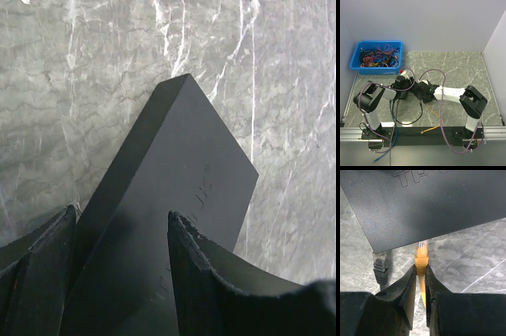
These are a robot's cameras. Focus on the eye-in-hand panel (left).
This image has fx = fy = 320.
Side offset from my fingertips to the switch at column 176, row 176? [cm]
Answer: Approximately 2.9 centimetres right.
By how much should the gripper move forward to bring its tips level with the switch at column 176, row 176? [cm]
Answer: I'd say 3.3 centimetres.
